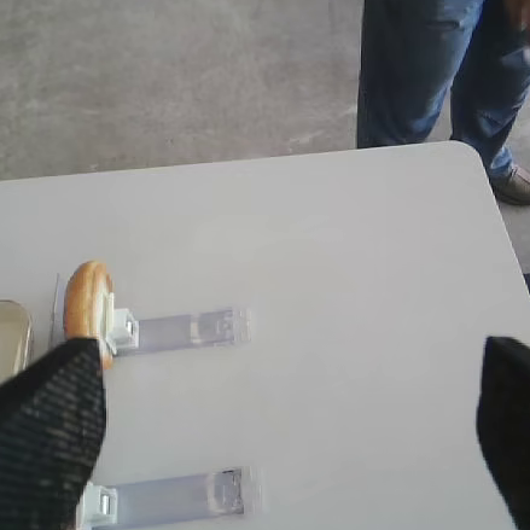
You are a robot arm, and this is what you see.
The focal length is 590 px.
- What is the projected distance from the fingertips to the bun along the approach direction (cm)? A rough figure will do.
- around 33cm
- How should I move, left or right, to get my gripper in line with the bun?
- left
